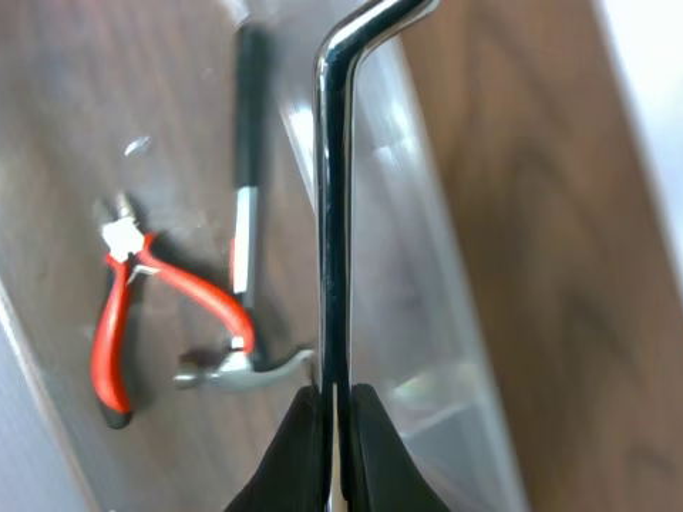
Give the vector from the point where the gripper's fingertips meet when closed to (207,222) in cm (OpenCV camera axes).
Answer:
(-6.7, -5.2, 14.4)

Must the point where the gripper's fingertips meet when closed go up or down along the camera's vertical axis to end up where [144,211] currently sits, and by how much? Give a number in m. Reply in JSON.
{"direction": "up", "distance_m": 0.057}

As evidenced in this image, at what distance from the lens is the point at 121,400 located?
0.720 ft

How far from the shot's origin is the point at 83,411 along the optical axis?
221mm

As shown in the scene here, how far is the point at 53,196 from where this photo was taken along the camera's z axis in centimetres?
21.5

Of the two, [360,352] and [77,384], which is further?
[360,352]

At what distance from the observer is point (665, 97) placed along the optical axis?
1.007 feet

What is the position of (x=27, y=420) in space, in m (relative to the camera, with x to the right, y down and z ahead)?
(-0.149, 0.078, 0.213)

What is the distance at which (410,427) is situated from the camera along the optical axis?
0.283 meters

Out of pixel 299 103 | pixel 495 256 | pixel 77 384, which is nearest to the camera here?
pixel 77 384

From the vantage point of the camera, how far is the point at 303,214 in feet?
0.840

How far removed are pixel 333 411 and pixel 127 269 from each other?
171 millimetres

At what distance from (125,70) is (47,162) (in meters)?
0.059

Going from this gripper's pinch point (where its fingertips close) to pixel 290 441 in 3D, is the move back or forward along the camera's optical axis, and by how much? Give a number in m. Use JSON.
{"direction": "back", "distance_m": 0.026}

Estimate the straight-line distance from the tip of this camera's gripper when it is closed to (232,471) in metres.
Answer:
0.181

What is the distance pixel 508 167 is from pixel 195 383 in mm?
231

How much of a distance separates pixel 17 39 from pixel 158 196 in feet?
0.308

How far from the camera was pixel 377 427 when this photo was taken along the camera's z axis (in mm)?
73

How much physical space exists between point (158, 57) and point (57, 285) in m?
0.122

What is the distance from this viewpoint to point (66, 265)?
217 millimetres

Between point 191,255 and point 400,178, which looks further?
point 400,178

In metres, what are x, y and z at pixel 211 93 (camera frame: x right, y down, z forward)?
(-0.068, -0.085, 0.238)

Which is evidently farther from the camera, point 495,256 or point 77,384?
point 495,256

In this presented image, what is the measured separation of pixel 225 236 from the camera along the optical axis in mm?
242

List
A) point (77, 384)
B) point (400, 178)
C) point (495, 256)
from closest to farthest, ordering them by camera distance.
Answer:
point (77, 384) < point (400, 178) < point (495, 256)

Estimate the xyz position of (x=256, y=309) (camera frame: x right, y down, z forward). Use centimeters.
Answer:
(-4.6, 2.9, 24.9)

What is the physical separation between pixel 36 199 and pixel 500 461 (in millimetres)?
311
